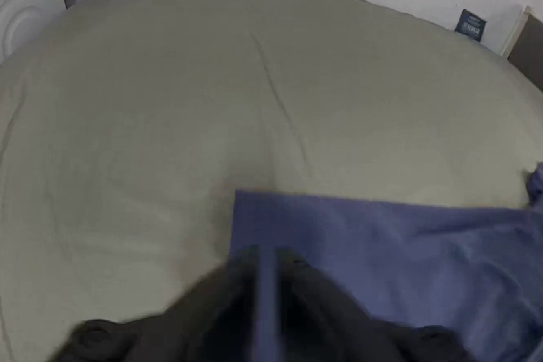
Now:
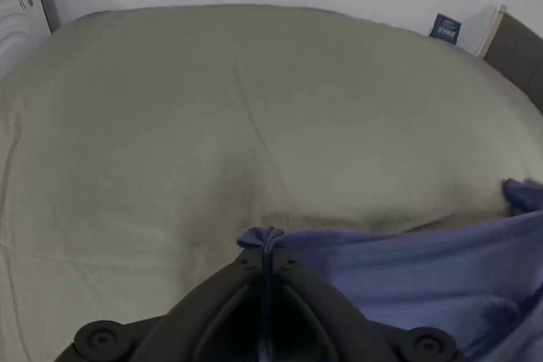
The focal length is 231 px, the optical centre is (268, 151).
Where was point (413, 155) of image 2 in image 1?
[437, 149]
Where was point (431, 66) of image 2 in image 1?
[456, 62]
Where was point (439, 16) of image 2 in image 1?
[464, 12]
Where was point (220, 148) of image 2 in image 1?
[234, 127]
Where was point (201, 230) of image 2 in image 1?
[209, 214]
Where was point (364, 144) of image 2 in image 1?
[388, 133]
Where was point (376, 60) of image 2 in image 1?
[401, 50]
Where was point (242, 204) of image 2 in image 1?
[255, 188]
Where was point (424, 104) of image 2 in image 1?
[448, 99]
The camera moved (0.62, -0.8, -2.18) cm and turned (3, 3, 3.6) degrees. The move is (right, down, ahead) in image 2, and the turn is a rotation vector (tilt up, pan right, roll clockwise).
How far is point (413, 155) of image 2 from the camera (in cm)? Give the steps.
Same point in image 1: (437, 149)
Lens distortion: too large to triangulate
Depth ≈ 30.7 cm
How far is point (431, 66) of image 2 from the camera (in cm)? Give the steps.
Same point in image 1: (456, 62)
Lens distortion: too large to triangulate
Depth ≈ 55.4 cm
